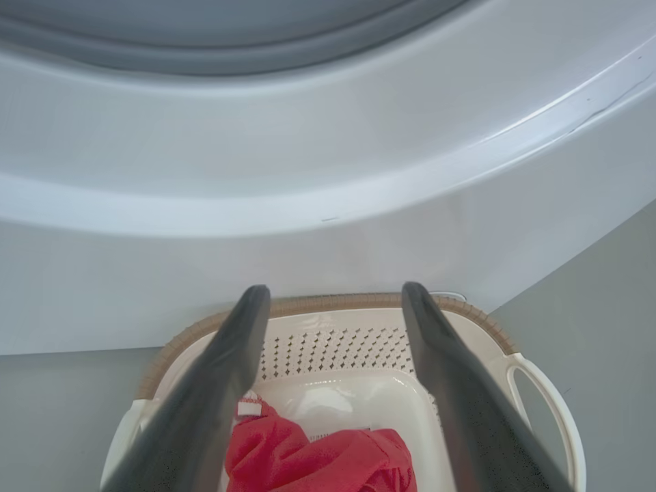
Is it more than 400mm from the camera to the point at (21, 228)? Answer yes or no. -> No
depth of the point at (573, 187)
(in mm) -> 205mm
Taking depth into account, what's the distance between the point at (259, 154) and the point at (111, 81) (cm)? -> 7cm
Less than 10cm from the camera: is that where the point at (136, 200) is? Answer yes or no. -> No
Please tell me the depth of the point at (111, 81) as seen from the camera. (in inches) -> 5in
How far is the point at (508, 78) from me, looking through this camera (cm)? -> 15cm
